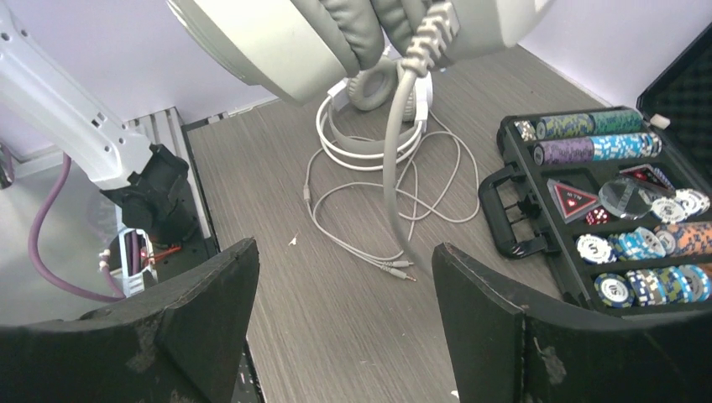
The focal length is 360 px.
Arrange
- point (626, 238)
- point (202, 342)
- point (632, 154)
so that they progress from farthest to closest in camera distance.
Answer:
point (632, 154) → point (626, 238) → point (202, 342)

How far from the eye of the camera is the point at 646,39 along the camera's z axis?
0.578 meters

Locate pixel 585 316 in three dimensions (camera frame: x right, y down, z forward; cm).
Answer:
(4.6, 2.2, 7.1)

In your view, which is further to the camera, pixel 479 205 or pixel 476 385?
pixel 479 205

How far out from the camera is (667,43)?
555 millimetres

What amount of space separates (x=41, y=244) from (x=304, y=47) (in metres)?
0.624

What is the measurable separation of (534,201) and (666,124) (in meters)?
0.249

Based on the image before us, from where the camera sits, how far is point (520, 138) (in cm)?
54.0

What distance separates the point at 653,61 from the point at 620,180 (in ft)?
0.869

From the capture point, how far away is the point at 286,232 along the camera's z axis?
53.1 cm

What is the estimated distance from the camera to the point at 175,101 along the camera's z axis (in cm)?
72.0

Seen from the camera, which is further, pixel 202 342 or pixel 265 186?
pixel 265 186

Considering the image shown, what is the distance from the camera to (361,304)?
45.9cm

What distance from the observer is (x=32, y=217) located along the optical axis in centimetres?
57.6

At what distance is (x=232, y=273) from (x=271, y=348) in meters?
0.352

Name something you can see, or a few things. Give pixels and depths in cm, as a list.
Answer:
- plugs [401, 273]: 47.2 cm

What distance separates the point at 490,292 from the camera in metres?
0.091

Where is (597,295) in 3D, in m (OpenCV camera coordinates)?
(0.271, 0.098, 0.396)
